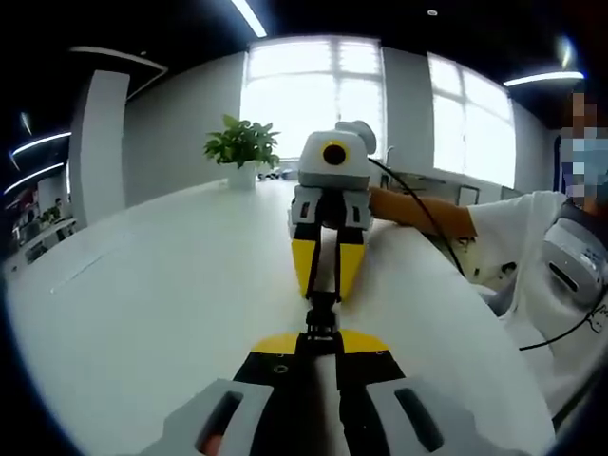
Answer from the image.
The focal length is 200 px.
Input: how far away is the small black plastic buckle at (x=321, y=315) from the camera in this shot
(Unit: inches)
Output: 5.1 inches or so.
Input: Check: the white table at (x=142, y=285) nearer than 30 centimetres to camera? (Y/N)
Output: Y
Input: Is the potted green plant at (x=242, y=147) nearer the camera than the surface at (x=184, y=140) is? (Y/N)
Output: Y
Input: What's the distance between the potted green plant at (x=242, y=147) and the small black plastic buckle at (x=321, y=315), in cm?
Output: About 85.3 centimetres, straight-line.
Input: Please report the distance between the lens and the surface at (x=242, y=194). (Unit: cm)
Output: Estimated at 71.1 centimetres.
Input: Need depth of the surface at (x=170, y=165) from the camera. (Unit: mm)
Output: Roughly 2223 millimetres.
